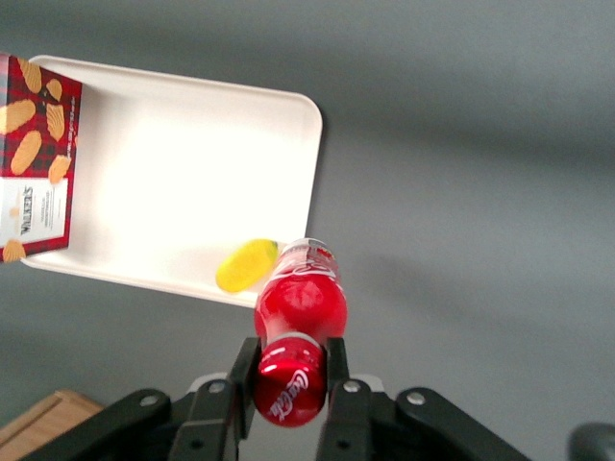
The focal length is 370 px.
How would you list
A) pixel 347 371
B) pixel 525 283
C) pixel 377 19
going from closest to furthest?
pixel 347 371 → pixel 377 19 → pixel 525 283

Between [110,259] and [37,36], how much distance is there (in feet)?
0.928

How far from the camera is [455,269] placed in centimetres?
45.5

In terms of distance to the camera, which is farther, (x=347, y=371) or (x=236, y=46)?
(x=236, y=46)

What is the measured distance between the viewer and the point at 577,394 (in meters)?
0.467

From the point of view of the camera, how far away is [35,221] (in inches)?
16.09

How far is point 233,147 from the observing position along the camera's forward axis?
448mm

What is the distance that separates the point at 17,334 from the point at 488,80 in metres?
0.680

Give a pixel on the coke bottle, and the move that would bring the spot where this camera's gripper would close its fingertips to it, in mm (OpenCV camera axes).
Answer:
[301, 309], offset (5, -18, 11)

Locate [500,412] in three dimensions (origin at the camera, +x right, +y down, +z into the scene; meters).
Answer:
(0.243, 0.235, 0.474)

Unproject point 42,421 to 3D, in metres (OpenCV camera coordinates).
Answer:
(-0.342, 0.242, 0.467)

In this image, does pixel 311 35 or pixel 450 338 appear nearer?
pixel 311 35

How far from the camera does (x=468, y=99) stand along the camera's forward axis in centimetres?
43.1

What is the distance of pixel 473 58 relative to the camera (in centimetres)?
42.5

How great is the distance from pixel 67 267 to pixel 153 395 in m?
0.457

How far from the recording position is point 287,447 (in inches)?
19.33

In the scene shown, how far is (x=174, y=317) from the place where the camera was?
0.477 meters

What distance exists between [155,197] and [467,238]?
0.388 metres
